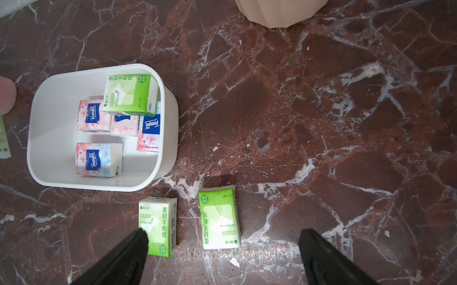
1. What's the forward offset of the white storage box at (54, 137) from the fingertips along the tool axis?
~0.195 m
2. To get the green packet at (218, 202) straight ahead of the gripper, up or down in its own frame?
down
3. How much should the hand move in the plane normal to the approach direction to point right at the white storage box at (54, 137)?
left 0.302 m / down 0.030 m
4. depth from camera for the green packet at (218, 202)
~0.220 m
